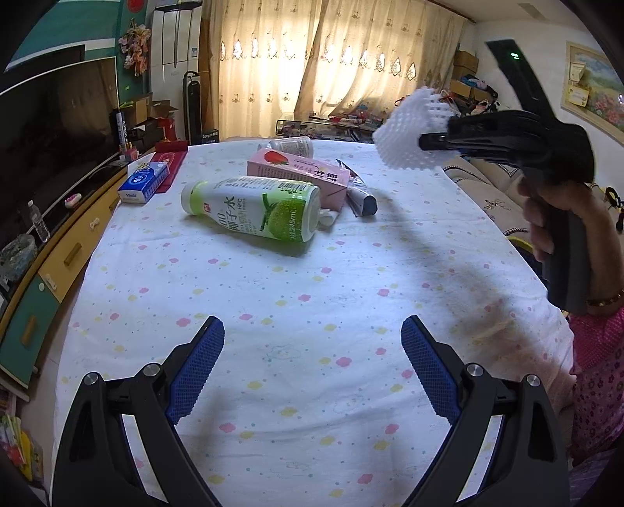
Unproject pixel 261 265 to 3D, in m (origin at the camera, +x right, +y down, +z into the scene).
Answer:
(-0.043, 0.008, 0.212)

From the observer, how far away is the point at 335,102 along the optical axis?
2419 mm

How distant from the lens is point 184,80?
1.54m

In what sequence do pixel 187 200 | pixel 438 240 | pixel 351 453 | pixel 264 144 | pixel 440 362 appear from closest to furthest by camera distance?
pixel 440 362 < pixel 351 453 < pixel 187 200 < pixel 438 240 < pixel 264 144

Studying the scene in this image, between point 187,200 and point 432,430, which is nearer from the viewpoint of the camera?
point 432,430

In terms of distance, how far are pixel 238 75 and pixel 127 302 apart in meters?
2.91

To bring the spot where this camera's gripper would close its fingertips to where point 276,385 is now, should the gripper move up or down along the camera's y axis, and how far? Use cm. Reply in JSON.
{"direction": "down", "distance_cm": 4.8}

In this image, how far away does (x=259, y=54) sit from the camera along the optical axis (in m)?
1.92

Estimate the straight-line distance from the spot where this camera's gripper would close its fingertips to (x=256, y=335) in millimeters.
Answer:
54

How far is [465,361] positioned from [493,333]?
57mm

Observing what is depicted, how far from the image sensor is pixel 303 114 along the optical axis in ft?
8.20

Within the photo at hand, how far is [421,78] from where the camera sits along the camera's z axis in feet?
6.75

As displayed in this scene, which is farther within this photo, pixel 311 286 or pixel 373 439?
pixel 311 286

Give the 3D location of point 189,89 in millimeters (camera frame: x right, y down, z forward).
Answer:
(-1112, -1556, 1607)

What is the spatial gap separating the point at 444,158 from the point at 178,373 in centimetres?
28.2

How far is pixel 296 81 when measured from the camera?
7.299ft

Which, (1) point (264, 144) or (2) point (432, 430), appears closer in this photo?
(2) point (432, 430)

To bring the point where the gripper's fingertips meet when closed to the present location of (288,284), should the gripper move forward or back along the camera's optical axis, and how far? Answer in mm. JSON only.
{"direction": "forward", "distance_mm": 69}

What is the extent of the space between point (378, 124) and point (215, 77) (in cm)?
196.4

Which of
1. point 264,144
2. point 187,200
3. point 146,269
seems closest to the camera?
point 146,269

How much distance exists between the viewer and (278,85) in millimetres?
2232

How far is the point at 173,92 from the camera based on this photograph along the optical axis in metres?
1.64

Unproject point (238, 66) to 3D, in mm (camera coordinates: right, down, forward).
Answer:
(-809, -2156, 1978)

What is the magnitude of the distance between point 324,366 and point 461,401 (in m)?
0.11

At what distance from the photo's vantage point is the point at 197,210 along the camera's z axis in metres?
0.24

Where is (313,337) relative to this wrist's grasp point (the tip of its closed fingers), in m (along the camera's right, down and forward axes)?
(0.003, 0.024, 0.036)

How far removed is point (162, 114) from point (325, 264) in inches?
91.97
